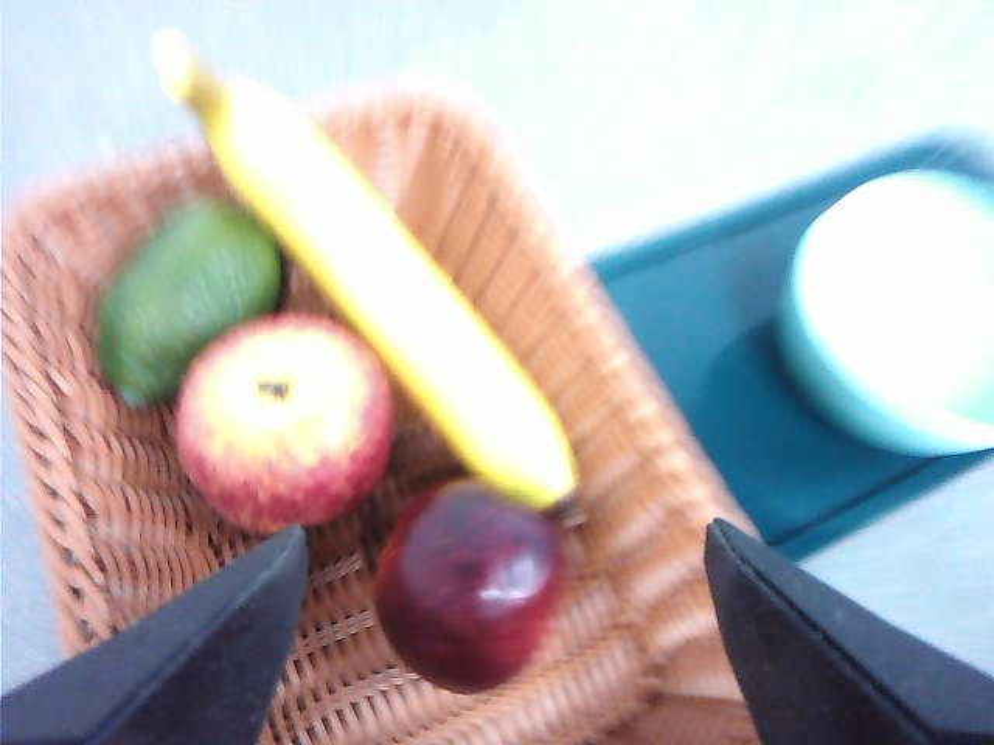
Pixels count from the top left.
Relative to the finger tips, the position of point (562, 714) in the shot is lower.
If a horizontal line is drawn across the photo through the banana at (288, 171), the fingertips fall below it.
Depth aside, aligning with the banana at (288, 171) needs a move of 8.0 cm to the left and 5.0 cm up.
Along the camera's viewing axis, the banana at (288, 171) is 25.2 cm out.
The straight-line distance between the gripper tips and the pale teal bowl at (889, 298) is 30.3 cm.
